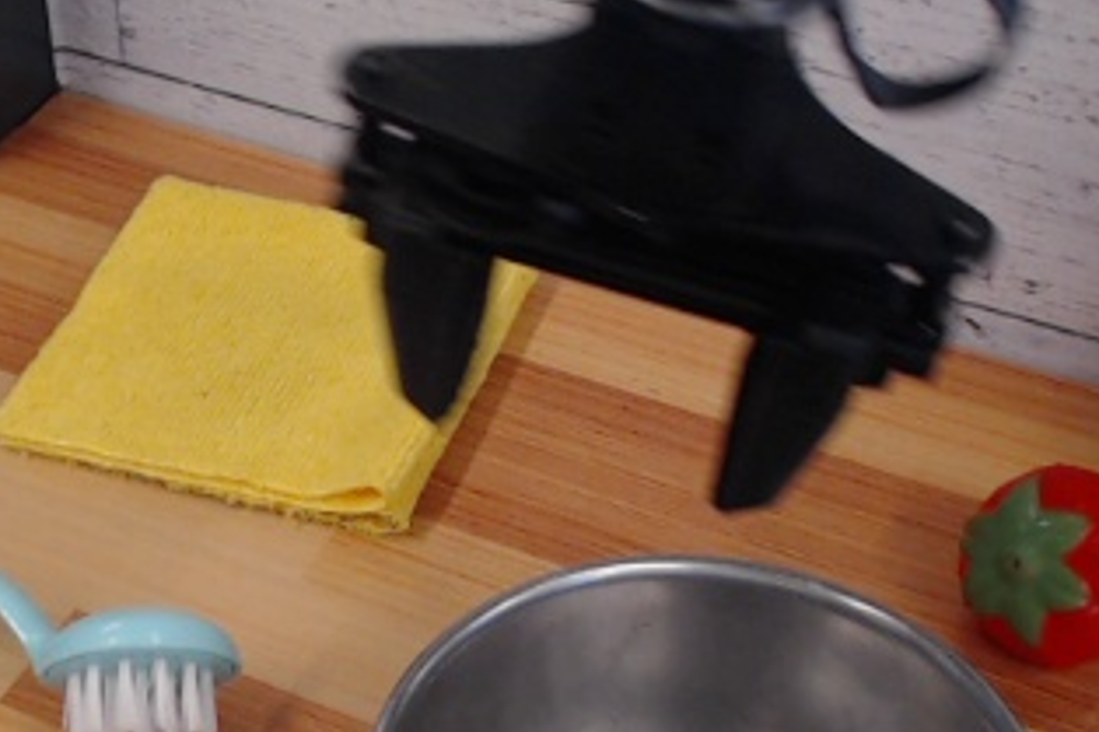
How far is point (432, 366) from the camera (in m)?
0.368
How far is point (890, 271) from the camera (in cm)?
33.3
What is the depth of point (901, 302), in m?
0.338
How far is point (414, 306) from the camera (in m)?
0.357
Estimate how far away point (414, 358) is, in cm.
36.8
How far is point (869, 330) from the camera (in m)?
0.330
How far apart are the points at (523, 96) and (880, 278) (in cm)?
6.3
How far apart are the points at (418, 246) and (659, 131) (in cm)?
4.8
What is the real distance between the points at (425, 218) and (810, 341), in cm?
6.4
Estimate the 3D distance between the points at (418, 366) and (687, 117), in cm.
7.7
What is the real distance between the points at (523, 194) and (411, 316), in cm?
2.8
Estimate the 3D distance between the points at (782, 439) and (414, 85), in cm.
8.4
